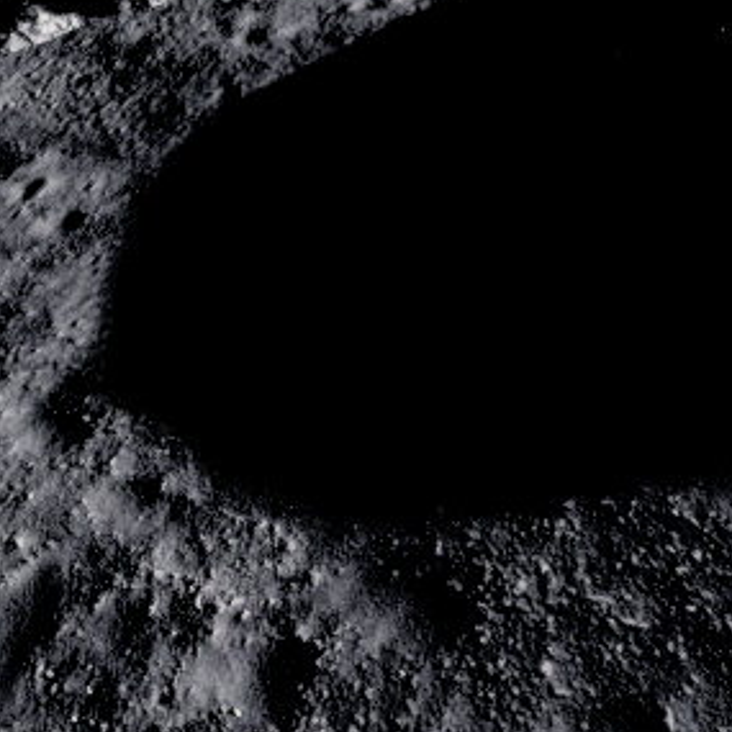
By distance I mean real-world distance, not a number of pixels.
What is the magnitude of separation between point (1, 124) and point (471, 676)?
615 inches

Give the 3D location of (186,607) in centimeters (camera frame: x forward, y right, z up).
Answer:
(534, -123, -165)

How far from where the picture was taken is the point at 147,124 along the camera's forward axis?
15.1m

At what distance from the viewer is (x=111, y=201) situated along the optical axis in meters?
12.6

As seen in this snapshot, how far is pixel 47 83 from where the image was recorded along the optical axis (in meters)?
18.1

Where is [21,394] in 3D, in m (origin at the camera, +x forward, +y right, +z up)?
(8.12, -3.48, -0.32)

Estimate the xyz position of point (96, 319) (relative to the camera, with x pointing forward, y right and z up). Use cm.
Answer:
(929, -307, 47)

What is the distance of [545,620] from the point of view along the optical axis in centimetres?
467

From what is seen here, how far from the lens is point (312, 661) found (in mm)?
4811

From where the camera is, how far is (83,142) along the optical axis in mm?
14865

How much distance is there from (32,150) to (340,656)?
12.9 m

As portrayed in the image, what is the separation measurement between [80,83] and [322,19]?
5197 millimetres

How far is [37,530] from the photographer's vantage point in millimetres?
6261

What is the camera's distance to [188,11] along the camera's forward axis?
20480 millimetres

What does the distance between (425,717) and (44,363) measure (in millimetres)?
6005

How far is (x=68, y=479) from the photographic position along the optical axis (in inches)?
267
